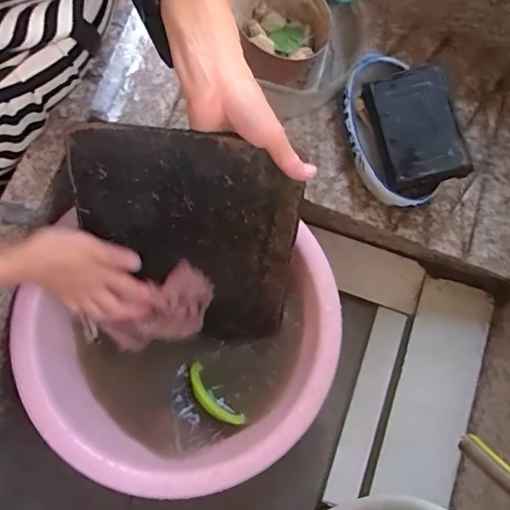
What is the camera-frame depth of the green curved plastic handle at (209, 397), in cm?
52.6
